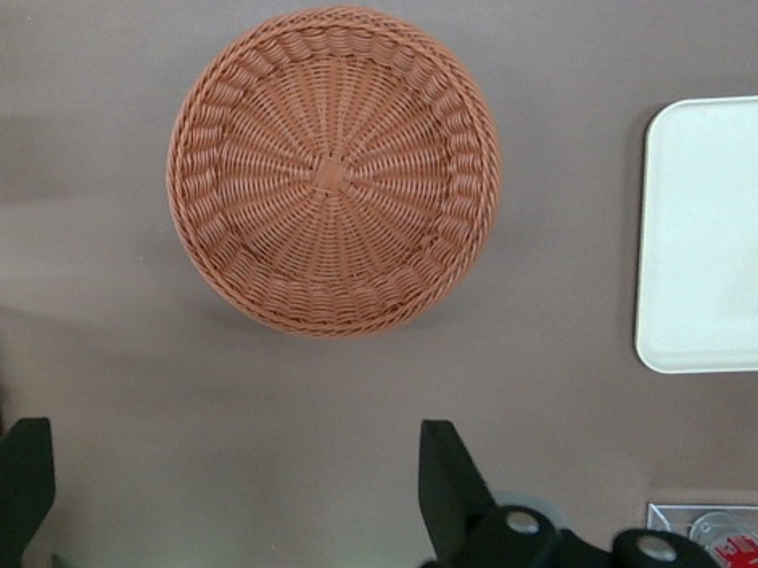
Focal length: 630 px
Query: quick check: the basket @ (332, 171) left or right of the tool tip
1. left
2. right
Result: 2
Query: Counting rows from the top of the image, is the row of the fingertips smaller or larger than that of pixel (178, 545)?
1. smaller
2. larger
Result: 1
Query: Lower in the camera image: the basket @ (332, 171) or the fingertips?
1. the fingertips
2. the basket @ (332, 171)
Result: 1
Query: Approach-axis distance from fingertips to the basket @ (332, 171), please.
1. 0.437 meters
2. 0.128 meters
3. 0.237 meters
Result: 1
